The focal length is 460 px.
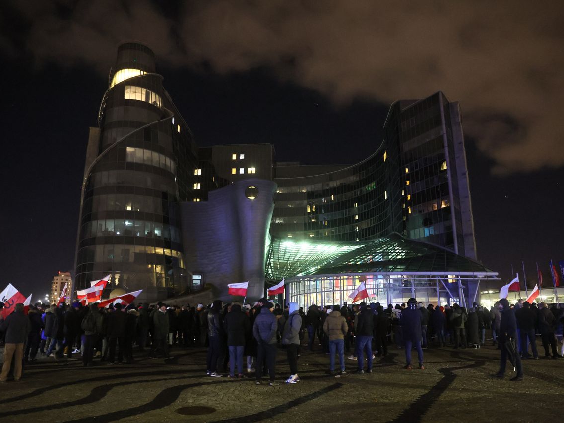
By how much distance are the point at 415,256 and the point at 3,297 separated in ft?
102

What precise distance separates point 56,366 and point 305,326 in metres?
11.5

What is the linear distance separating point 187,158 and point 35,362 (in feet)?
211

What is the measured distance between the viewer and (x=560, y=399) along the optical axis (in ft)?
28.2

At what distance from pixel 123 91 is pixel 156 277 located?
1176 inches

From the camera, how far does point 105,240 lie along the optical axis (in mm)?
53417

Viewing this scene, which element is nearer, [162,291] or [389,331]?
[389,331]

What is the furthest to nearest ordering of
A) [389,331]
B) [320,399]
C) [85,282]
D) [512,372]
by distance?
1. [85,282]
2. [389,331]
3. [512,372]
4. [320,399]

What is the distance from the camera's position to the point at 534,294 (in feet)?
72.5

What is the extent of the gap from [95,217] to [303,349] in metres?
40.9

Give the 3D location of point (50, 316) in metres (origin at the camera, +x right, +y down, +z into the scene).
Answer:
(-8.66, 3.92, 17.22)

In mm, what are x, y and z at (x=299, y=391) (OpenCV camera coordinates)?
(371, 3853, 9828)

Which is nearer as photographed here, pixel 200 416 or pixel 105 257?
pixel 200 416

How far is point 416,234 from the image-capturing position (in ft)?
227

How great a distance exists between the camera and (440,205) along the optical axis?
218ft

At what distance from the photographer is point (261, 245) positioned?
185 feet

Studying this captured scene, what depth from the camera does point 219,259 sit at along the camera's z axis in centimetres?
5963

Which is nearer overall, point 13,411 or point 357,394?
point 13,411

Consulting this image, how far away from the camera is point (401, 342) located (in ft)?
71.3

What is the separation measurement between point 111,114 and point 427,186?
4747 centimetres

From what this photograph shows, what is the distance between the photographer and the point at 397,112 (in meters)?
76.6

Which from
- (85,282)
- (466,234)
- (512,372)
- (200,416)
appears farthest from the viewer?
(466,234)

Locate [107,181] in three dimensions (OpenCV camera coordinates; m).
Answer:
(-21.28, -3.63, 56.17)
